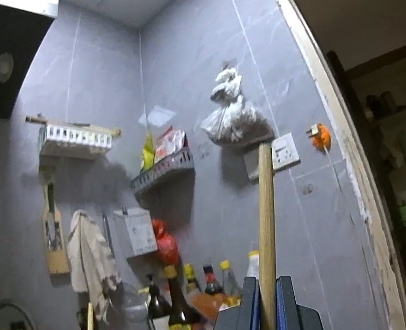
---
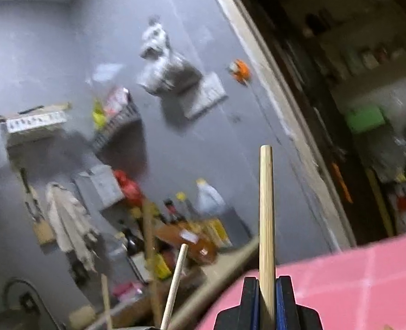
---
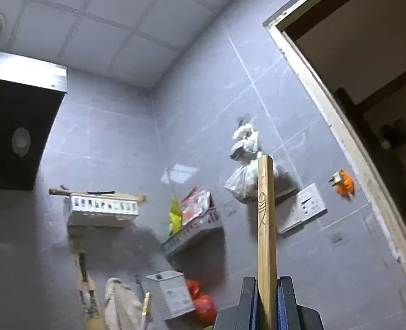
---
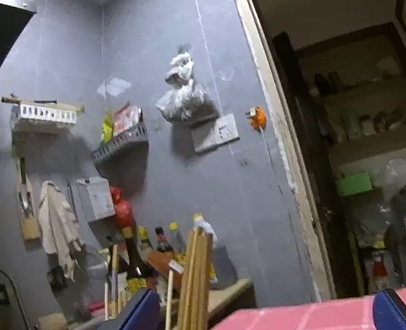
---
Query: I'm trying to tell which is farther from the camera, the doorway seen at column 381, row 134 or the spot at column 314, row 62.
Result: spot at column 314, row 62
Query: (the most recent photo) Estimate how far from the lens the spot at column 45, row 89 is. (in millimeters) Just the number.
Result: 1042
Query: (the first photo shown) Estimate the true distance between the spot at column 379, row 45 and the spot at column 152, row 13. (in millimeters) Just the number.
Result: 1560
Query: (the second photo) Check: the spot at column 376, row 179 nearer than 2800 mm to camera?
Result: Yes.
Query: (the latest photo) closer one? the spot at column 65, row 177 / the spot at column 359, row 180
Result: spot at column 65, row 177
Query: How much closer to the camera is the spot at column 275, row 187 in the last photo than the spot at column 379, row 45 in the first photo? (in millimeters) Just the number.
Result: 804
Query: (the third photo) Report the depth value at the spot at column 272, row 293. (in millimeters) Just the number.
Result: 98
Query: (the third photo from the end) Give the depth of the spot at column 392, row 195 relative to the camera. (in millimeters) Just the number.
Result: 1541
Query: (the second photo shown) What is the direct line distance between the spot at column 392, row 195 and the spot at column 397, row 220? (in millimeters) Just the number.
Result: 196
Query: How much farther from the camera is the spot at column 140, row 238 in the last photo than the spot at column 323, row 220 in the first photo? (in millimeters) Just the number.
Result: 415
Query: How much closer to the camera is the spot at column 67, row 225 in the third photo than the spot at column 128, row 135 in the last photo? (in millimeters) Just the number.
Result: 172
